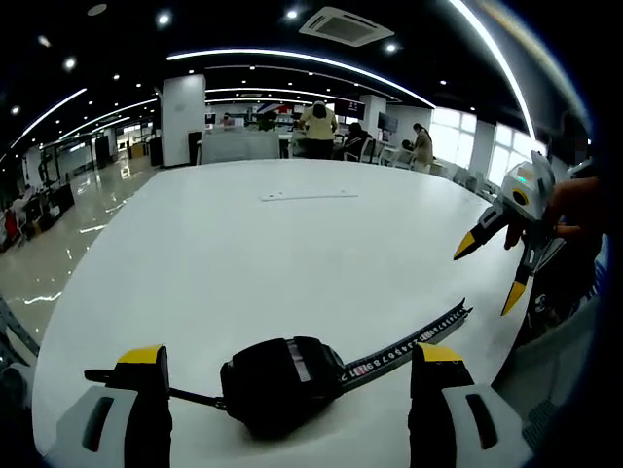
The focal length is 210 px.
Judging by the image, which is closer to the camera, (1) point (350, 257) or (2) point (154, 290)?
(2) point (154, 290)

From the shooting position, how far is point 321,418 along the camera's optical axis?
0.134 m

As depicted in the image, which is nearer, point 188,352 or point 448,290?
point 188,352

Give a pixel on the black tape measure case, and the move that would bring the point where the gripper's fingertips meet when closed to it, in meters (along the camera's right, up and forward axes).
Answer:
[282,382], offset (-0.013, -0.016, -0.020)

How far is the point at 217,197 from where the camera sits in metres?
0.527

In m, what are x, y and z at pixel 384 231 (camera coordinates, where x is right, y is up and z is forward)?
(0.188, 0.034, 0.430)

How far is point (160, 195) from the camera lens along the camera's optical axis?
1.777 feet

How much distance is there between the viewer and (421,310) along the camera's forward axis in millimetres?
245

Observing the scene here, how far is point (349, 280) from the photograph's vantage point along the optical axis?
0.293 meters

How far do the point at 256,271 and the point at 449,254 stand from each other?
403 millimetres

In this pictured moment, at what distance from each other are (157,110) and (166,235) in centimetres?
677.9

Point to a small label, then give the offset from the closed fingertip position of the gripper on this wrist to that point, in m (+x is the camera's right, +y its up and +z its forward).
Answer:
(298, 361), offset (-0.005, -0.008, -0.008)

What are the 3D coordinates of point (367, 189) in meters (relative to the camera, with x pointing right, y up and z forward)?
(0.242, 0.206, 0.695)

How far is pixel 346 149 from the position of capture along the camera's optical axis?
2974mm

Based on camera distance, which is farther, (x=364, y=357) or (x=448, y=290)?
(x=448, y=290)

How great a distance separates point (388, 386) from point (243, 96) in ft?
24.003

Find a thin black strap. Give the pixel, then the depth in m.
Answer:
(196, 398), 0.134 m

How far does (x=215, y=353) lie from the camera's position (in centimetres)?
18.0

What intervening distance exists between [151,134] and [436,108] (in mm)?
8511

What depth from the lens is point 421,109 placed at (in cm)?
449.3
